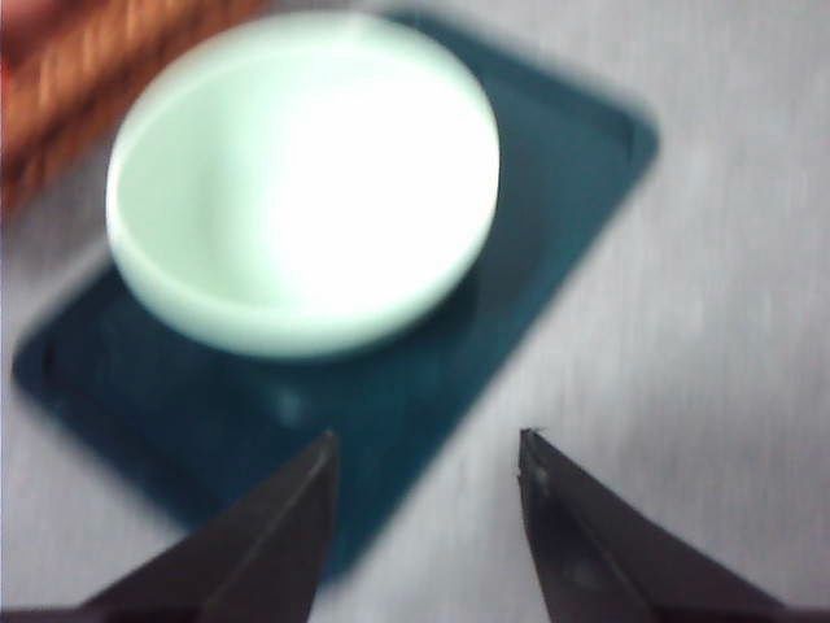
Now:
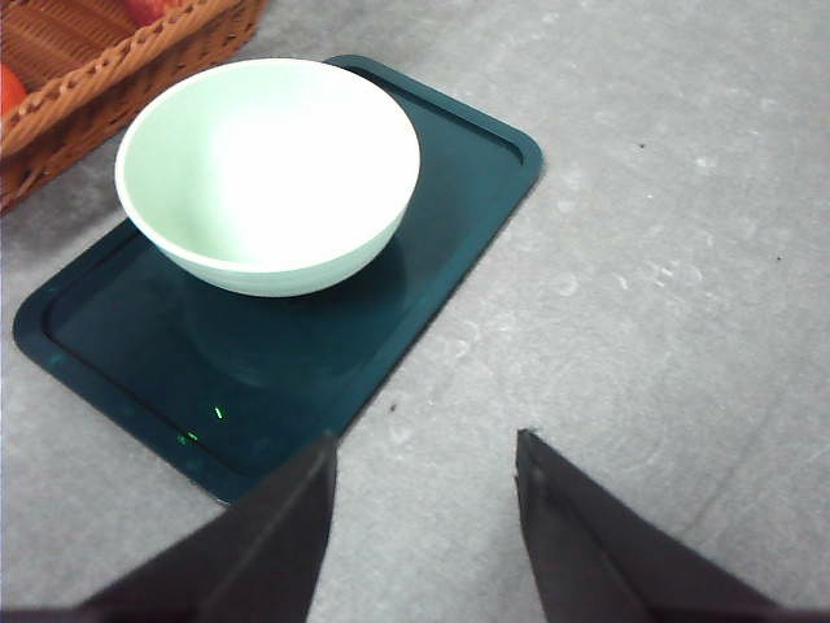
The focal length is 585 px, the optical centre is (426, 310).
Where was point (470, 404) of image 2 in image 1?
hidden
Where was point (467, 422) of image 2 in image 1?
hidden
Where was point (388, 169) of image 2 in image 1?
[456, 172]
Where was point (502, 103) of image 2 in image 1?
[604, 53]
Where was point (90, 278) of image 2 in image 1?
[97, 308]
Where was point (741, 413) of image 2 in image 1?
out of view
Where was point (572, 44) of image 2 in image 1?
out of view
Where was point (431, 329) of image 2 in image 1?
[509, 376]
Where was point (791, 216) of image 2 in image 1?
out of view
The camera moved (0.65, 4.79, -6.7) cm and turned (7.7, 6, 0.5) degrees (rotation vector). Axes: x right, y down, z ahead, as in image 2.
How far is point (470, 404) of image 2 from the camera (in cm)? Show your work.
Same point in image 1: hidden, so can't triangulate
Estimated depth ≈ 27.7 cm
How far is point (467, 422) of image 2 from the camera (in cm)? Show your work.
Same point in image 1: hidden, so can't triangulate
Estimated depth ≈ 27.2 cm
